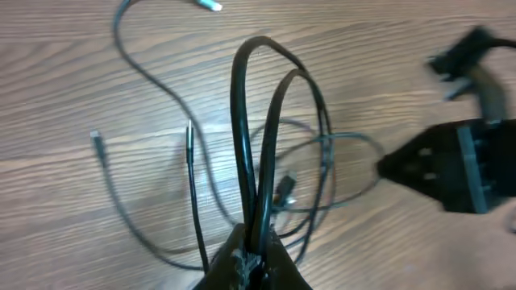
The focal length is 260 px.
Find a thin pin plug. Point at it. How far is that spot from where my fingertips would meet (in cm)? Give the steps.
Where the fingertips would meet: pixel (256, 238), depth ≈ 9.5 cm
Thin pin plug: pixel (97, 141), depth ≈ 28.7 cm
Forward = object depth − fingertip depth = 28.7 − 9.5 = 19.2 cm
Right of the fingertips ≈ -17.7 cm
Down from the fingertips ≈ -3.8 cm
Distance = √(forward² + right² + down²) = √(19.2² + (-17.7)² + (-3.8)²) = 26.4 cm
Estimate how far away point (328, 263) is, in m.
0.342
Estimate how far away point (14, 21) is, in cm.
28.2
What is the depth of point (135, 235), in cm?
28.4
